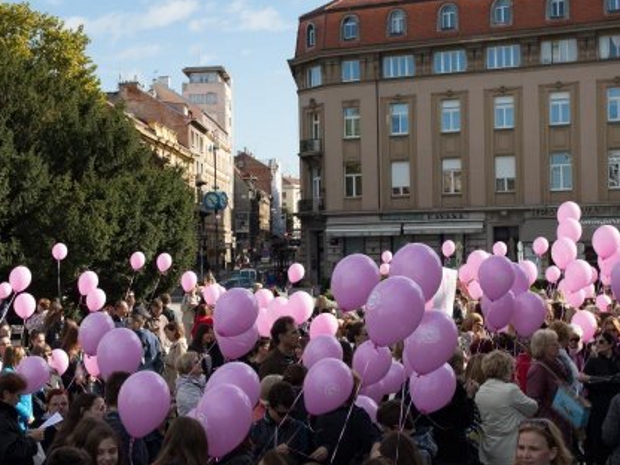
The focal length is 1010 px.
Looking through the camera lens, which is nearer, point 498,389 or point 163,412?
point 163,412

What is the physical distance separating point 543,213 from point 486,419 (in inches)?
1626

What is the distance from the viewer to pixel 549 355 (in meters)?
8.54

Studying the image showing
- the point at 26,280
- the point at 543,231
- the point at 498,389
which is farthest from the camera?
the point at 543,231

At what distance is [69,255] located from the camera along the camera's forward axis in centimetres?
2387

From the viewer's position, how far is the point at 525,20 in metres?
47.9

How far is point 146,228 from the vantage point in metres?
26.7

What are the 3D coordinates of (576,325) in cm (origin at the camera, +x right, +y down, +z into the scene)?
(295, 104, 1155)

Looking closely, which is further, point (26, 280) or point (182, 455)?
point (26, 280)

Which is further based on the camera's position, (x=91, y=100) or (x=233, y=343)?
(x=91, y=100)

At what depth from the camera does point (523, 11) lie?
1888 inches

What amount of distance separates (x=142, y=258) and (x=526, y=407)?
13753mm

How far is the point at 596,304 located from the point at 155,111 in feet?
208

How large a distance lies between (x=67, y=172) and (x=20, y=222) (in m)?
1.84

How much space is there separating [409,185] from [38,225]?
28.4 m

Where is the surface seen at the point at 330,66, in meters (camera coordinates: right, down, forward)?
(0.99, -8.36, 51.36)

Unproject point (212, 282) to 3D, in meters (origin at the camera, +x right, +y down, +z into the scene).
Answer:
(-1.62, 0.83, 16.79)

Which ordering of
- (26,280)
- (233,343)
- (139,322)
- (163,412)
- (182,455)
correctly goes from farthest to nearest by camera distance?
(26,280) → (139,322) → (233,343) → (163,412) → (182,455)

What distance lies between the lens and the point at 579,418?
8.61 m

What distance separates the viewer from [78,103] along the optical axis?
26918 millimetres

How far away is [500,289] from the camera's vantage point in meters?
9.82

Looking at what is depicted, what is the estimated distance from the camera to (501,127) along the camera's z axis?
48.8m

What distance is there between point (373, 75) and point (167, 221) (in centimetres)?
2443
